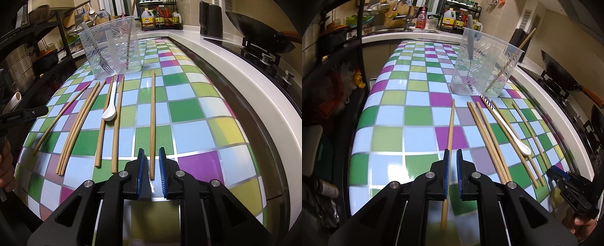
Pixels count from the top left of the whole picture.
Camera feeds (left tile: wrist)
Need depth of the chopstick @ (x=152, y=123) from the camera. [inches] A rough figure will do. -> ~6 inches
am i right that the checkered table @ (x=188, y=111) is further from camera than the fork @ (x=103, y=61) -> no
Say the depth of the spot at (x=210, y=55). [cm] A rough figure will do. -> ~24 centimetres
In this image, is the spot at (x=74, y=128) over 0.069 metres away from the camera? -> yes
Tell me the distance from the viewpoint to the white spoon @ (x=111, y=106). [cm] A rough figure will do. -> ~19 centimetres
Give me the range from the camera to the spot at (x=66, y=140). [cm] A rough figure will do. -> ~16 centimetres
